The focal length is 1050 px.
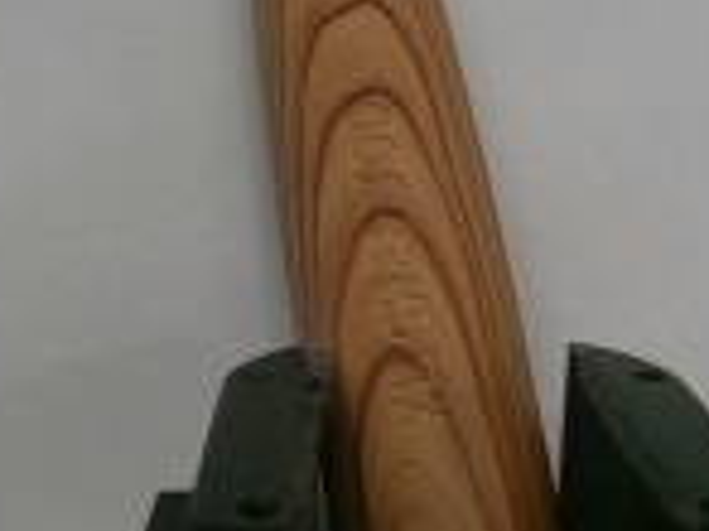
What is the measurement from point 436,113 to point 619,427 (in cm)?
3.5

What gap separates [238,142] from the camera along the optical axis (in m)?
0.13

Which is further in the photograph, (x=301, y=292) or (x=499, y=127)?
(x=499, y=127)

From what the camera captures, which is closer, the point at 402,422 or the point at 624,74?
the point at 402,422

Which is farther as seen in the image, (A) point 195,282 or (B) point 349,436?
(A) point 195,282

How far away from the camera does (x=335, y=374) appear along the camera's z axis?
9.4 centimetres

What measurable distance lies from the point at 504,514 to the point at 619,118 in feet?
0.21

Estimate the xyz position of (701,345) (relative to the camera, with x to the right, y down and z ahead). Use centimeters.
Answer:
(4.1, 1.0, 12.5)

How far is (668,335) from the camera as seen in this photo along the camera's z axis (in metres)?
0.12

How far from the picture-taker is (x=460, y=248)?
0.10 m

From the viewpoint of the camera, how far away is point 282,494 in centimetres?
7.4

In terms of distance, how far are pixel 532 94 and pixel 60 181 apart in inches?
2.36

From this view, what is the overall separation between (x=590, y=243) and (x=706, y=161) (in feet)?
0.06

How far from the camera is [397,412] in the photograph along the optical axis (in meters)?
0.09

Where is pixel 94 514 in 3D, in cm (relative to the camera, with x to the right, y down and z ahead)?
(-2.9, 2.8, 11.5)

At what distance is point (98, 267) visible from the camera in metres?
0.12

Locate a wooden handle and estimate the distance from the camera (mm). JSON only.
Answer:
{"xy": [373, 161], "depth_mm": 99}

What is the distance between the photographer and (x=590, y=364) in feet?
0.30
